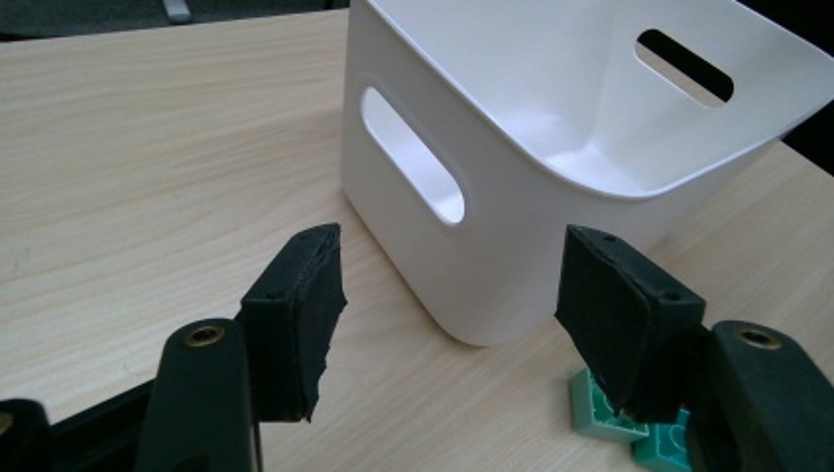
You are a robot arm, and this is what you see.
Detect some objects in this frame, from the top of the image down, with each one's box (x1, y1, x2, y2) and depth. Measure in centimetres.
white plastic bin: [342, 0, 834, 346]; 15.2 cm
teal plastic block: [570, 368, 649, 442]; 22.5 cm

